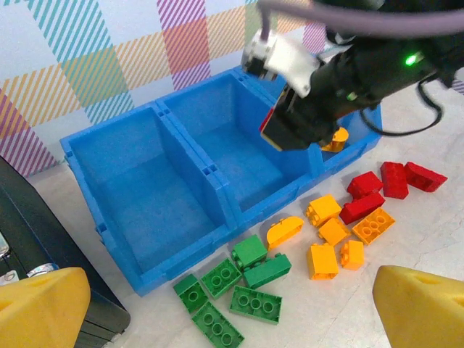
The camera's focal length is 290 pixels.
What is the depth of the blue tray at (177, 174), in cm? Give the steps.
True span ~ 24.7 cm
Edges: (177, 92), (260, 220)
Span in pixels = sqrt((260 - 177)**2 + (220 - 92)**2) = 153 px
Distance = focal length * true span / span in pixels = 290 * 24.7 / 153 = 46.8 cm
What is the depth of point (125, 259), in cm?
32.2
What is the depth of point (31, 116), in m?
0.463
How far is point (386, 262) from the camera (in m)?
0.412
